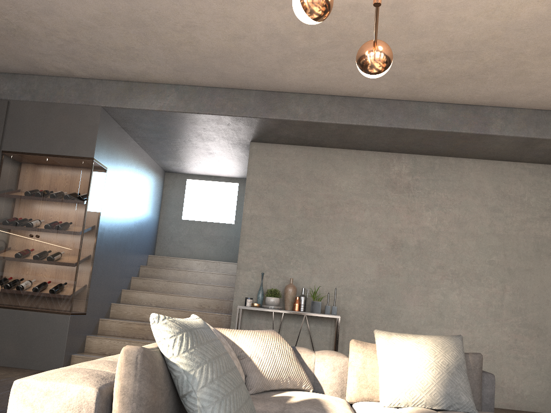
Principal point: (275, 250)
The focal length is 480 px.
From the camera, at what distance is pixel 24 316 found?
476cm

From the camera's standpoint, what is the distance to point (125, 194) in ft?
19.3

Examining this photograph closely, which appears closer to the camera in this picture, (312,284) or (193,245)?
(312,284)

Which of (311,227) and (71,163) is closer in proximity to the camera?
(71,163)

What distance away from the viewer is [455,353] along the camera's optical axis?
2710 millimetres

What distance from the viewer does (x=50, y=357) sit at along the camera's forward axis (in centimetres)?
470

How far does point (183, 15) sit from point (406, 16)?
5.65ft

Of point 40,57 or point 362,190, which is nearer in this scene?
point 40,57

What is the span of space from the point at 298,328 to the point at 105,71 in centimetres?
340

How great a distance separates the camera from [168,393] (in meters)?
1.46

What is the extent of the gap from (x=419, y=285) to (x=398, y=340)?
2.70 m

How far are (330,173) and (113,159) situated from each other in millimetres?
2500

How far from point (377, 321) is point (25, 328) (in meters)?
3.68

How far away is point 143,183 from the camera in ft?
21.2

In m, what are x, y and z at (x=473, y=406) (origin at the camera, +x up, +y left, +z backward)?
(-0.83, -1.05, -2.52)

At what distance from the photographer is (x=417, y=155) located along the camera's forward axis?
551cm

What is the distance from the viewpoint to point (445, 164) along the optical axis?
548 centimetres

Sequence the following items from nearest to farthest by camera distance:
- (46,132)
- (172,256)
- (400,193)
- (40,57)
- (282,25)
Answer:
(282,25), (40,57), (46,132), (400,193), (172,256)

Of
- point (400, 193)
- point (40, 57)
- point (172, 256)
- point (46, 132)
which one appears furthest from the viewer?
point (172, 256)

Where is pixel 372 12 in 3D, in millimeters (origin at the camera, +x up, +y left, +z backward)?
(1751, -710, -3495)

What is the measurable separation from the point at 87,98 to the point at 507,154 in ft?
15.0

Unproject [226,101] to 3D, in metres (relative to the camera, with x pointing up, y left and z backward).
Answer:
(1.54, 0.51, -4.94)

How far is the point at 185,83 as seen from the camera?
495 cm
